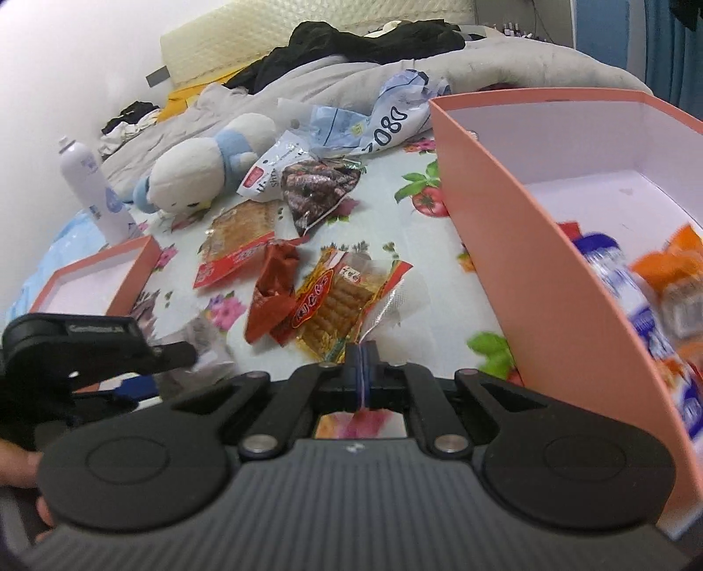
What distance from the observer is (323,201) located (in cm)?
34.9

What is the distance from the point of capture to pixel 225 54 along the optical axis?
1.409m

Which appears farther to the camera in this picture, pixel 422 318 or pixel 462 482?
pixel 422 318

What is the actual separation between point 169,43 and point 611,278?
7.121ft

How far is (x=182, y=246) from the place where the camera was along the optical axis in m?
0.407

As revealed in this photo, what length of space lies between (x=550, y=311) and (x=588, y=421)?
84 millimetres

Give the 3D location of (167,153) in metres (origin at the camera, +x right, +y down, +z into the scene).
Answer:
(-0.286, -0.182, 0.408)

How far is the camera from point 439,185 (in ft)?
1.210

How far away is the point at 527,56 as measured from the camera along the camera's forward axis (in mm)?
533

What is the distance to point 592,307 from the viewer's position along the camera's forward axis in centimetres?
9.1

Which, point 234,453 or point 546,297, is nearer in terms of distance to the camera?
point 234,453

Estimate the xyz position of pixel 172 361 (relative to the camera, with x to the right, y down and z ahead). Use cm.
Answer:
(-12.2, 5.8, 18.6)

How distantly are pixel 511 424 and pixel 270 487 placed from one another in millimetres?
49

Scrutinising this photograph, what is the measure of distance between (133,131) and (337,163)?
1.659 m

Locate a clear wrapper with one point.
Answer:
(396, 303)

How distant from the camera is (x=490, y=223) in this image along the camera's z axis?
19.2 centimetres

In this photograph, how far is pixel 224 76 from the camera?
1.389 meters

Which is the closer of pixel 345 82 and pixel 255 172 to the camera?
pixel 255 172
